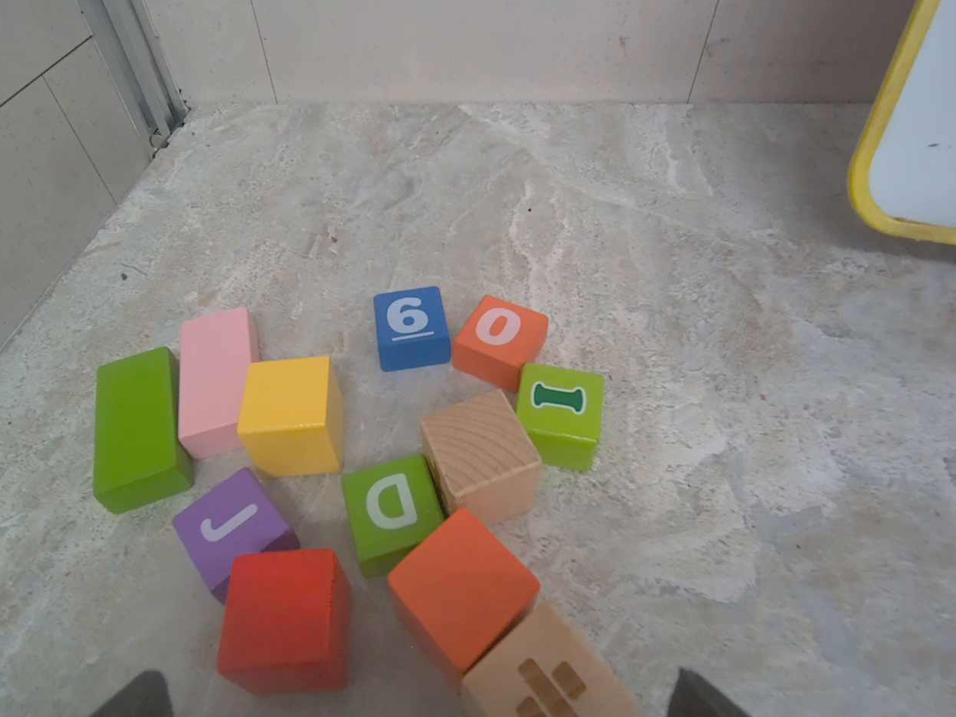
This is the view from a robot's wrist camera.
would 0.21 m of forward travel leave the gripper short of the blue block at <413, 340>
No.

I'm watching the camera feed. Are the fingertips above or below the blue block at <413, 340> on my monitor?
Below.

